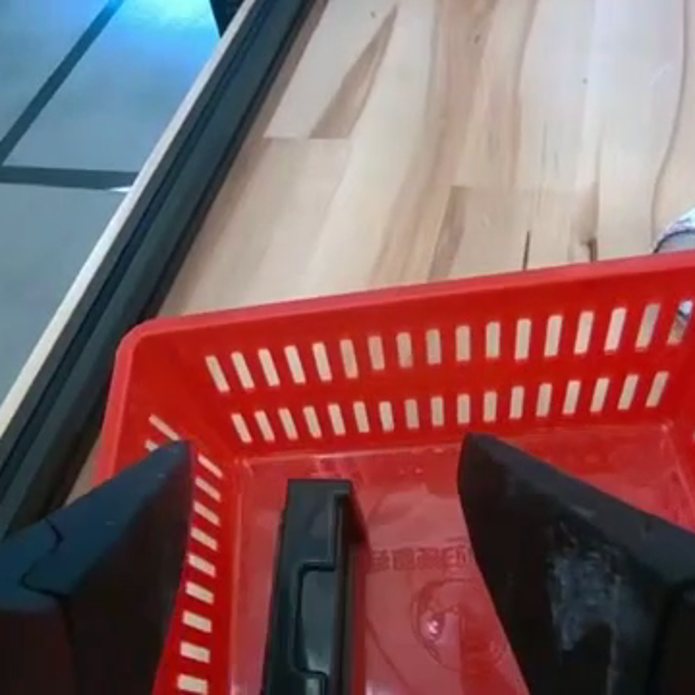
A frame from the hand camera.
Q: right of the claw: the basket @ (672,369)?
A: yes
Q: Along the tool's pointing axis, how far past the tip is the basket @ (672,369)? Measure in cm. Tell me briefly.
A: Around 4.6 cm to go.
